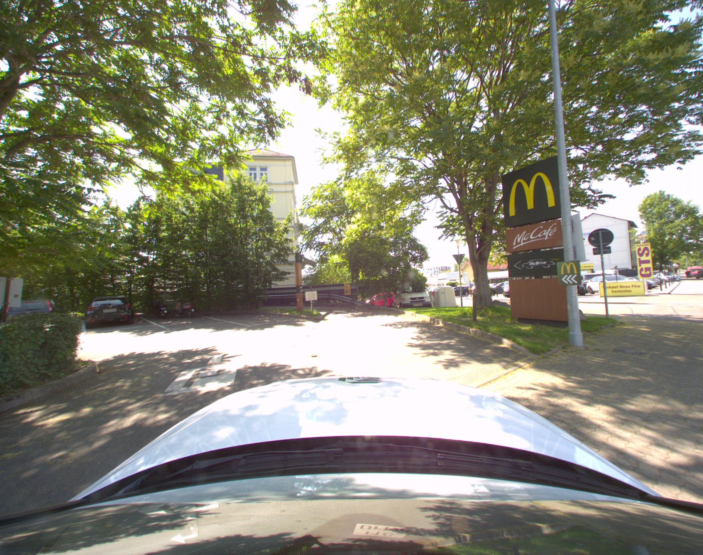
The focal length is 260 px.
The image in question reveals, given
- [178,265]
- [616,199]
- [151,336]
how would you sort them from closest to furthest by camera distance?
[616,199] < [151,336] < [178,265]

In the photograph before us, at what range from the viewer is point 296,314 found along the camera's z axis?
13539 mm

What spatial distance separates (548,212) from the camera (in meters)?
6.86

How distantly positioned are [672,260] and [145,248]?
88.0 m

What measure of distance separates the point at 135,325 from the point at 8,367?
1180 cm

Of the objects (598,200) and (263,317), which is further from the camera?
(263,317)

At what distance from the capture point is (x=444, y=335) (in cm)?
707

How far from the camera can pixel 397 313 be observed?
13049mm

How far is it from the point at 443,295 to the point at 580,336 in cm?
1248

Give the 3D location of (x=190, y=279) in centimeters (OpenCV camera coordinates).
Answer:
(-1029, 20, 1633)

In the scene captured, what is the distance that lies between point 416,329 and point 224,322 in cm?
987

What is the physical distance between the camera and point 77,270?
5.84 meters

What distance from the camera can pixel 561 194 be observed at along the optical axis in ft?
18.3

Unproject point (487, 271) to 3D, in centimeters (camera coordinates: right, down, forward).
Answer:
(484, -17, 971)

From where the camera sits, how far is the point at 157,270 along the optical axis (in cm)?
1607

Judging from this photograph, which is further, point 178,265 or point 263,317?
point 178,265

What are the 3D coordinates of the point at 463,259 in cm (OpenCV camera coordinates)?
(701, -108, 1728)

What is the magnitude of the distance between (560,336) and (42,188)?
9386 mm

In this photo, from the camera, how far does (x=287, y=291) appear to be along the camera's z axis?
2117 cm

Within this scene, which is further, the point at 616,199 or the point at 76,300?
the point at 76,300

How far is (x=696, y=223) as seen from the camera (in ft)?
152

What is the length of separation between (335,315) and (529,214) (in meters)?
9.61

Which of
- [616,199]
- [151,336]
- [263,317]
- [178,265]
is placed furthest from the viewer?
[178,265]
